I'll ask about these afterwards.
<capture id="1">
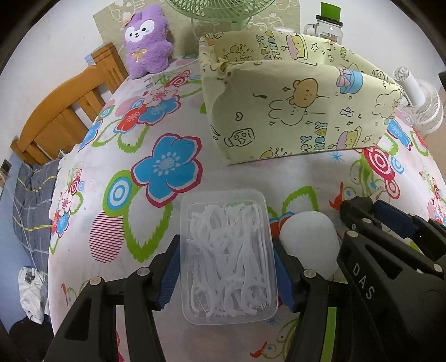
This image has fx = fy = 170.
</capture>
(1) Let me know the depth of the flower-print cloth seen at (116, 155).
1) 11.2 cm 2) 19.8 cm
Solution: 2)
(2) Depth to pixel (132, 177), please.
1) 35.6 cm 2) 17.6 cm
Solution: 2)
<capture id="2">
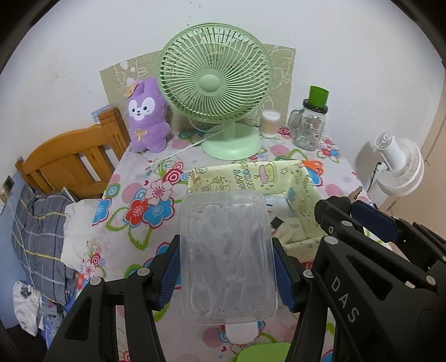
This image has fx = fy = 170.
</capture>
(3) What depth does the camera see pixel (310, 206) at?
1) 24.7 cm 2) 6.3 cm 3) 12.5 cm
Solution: 1)
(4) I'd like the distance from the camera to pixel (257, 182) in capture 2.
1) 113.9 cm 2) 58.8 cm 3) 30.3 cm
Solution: 3)
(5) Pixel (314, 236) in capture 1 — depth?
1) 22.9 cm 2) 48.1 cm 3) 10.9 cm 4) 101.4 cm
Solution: 3)
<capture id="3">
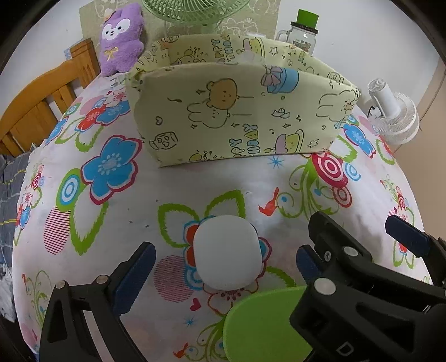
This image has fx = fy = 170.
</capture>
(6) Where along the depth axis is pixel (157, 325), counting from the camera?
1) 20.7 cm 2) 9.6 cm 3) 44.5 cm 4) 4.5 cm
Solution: 2)
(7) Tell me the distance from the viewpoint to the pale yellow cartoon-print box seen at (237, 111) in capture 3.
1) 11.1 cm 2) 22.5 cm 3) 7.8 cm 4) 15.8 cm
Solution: 1)
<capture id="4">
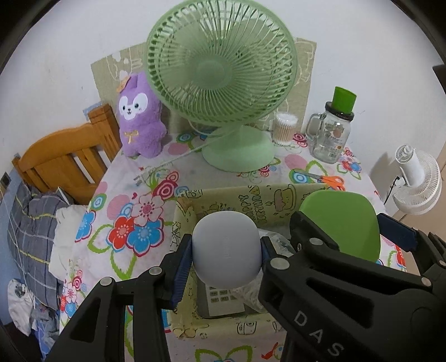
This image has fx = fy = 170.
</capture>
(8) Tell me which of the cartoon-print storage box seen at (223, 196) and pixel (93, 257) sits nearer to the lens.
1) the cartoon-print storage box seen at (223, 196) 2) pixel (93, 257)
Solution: 1)
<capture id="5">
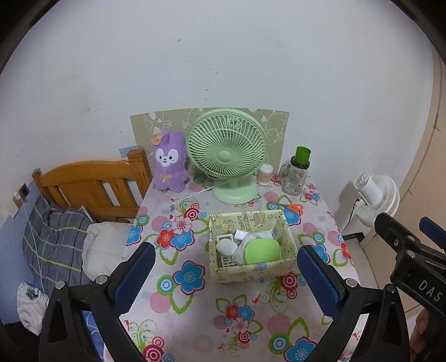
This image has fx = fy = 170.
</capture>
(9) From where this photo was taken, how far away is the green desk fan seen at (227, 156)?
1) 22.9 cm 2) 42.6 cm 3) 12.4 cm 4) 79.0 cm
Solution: 2)
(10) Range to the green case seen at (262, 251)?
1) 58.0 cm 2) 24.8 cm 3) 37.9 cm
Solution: 3)
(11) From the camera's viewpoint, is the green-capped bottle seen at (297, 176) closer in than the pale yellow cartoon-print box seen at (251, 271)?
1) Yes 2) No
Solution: 2)
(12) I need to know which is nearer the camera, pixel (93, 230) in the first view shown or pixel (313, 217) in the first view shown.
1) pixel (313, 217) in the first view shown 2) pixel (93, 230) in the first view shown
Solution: 1)
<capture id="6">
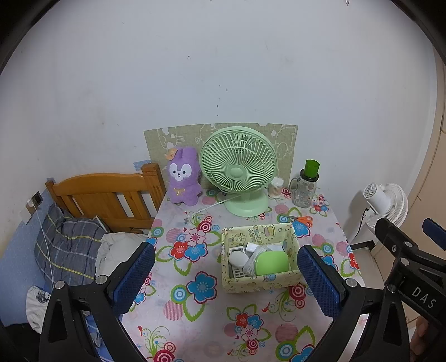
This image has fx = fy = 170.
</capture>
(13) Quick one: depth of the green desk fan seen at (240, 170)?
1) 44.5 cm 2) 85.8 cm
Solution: 1)
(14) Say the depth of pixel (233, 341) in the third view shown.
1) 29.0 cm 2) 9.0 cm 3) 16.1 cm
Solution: 2)
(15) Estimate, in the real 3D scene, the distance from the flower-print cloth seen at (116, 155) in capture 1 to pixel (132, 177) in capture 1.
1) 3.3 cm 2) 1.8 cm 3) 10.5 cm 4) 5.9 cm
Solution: 4)
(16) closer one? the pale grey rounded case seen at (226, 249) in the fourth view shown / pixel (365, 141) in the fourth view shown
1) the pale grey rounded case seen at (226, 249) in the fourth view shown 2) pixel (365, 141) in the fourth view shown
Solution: 1)
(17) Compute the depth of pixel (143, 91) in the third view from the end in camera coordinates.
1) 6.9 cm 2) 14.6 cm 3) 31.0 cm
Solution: 3)
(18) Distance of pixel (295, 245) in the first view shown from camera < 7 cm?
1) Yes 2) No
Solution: 2)
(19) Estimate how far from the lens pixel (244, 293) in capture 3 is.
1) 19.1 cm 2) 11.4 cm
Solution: 2)
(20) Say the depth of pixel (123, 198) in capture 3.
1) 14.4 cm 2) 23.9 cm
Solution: 1)
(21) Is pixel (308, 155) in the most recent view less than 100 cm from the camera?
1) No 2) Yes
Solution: 2)
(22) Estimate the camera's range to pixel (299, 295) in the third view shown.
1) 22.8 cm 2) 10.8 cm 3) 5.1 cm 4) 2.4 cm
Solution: 2)
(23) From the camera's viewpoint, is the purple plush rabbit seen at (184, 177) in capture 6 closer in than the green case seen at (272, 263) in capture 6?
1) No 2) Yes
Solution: 1)
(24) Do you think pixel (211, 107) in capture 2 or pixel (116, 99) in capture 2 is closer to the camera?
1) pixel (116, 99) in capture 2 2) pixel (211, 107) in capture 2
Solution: 2)
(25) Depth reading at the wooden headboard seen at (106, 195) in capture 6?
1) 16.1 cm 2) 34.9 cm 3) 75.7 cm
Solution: 3)
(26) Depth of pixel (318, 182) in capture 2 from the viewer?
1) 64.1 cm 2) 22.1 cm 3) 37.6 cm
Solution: 3)
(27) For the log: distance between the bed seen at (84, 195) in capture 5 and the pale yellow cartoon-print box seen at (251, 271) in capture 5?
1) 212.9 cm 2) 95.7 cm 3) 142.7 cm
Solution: 2)
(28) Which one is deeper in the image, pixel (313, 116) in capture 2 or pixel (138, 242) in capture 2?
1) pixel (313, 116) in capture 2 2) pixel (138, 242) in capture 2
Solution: 1)
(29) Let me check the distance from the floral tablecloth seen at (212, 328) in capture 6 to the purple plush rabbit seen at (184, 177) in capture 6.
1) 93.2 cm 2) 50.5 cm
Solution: 2)
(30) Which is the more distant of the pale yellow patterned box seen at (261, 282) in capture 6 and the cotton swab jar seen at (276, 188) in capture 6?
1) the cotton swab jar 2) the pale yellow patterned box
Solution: 1)
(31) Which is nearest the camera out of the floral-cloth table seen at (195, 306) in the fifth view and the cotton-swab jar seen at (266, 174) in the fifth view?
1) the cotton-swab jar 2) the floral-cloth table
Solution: 2)
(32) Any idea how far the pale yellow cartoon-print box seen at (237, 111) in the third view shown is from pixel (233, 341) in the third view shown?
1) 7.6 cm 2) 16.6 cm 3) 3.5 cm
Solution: 2)
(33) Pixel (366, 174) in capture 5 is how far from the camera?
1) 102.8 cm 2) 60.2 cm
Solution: 2)
